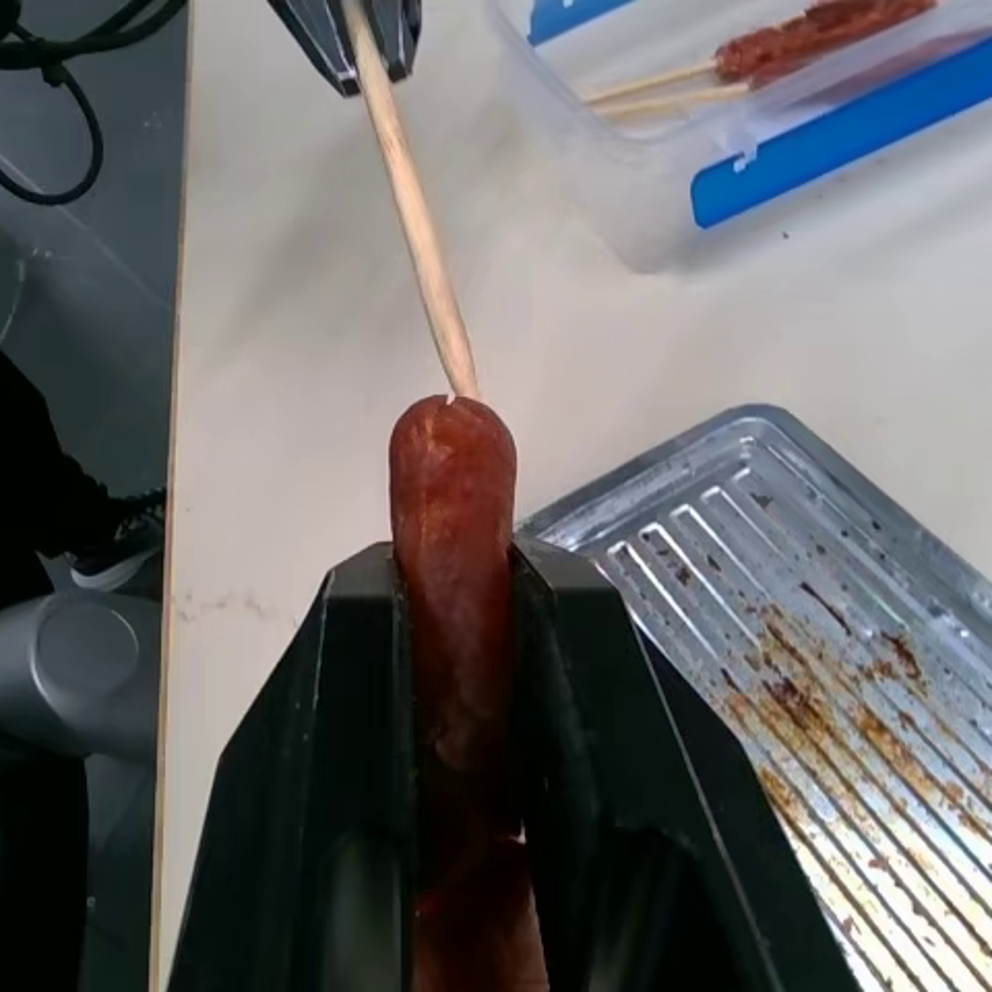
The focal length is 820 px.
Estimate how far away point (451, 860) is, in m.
0.08
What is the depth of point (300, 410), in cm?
33.4
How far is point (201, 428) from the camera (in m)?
0.33
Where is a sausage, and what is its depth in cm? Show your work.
Location: (451, 449)
Endpoints: (453, 401), (455, 883)
Span in pixels = √((455 − 453)² + (883 − 401)²) = 482 px
True span ≈ 4.9 cm
Distance from the camera = focal length × true span / span in pixels = 820 × 4.9 / 482 = 8.3 cm
